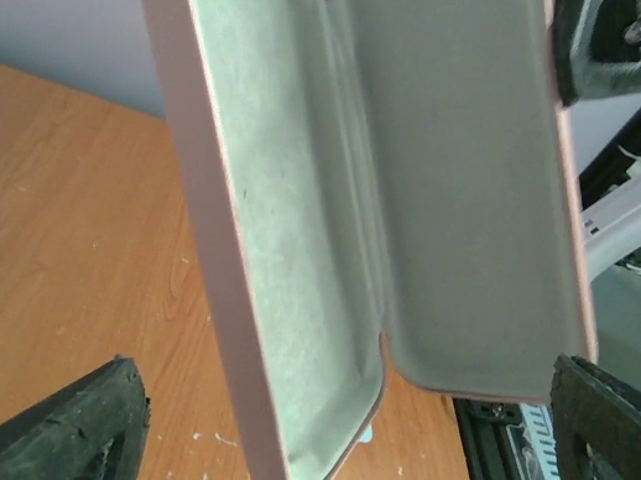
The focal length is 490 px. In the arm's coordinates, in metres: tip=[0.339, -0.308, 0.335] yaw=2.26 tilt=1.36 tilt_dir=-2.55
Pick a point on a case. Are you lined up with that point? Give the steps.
Case: at (370, 126)
Going straight down, the gripper lands at: (283, 470)
Error right in the image: about 0.004 m
Error up in the image: about 0.093 m
Image right, in the arm's axes = (cos(yaw), sin(yaw)) = (cos(2.26), sin(2.26)) = (-0.636, 0.772)
Image up, in the arm's axes = (-sin(yaw), cos(yaw)) = (-0.772, -0.636)
Move = error right * image right + error up * image up = 0.004 * (-0.636, 0.772) + 0.093 * (-0.772, -0.636) = (-0.074, -0.056) m
Goal = tip + move = (0.339, -0.308) + (-0.074, -0.056) = (0.265, -0.364) m
Length of the move = sqrt((-0.074)^2 + (-0.056)^2) = 0.093 m
Lined up (within 0.02 m)? 0.093 >= 0.02, so no
